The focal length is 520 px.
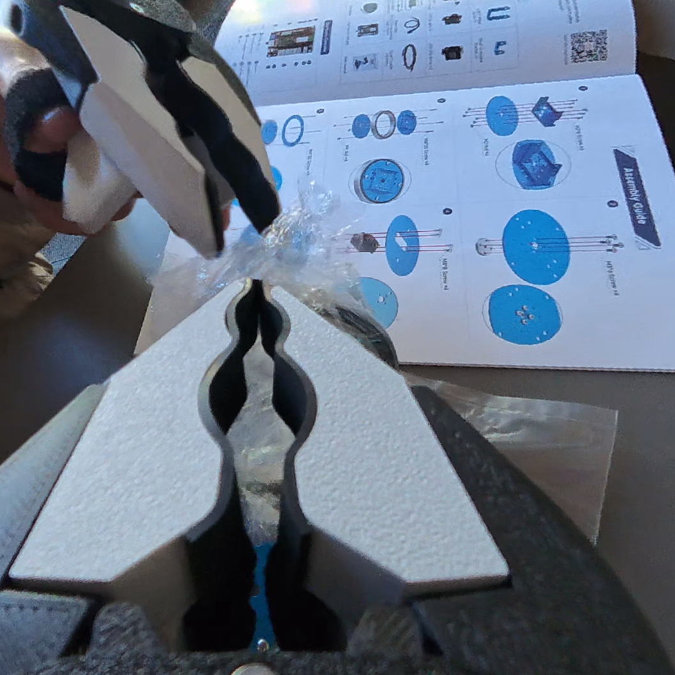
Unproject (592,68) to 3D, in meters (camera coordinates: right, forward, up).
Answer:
(0.158, 0.360, 0.171)

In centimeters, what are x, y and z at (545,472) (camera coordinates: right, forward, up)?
(8.4, 23.0, -5.7)

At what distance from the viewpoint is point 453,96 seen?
35.9 cm

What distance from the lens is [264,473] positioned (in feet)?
0.77

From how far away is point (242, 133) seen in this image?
19.5 cm

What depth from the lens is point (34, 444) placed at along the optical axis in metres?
0.08

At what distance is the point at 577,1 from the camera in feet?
1.22

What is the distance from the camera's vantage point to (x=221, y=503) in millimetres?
71

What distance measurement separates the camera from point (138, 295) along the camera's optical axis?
0.967ft

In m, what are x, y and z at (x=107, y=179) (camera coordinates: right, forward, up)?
(-0.080, 0.168, 0.054)

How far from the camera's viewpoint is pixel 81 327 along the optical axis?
0.934 ft

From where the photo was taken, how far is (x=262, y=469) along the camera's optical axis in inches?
9.27
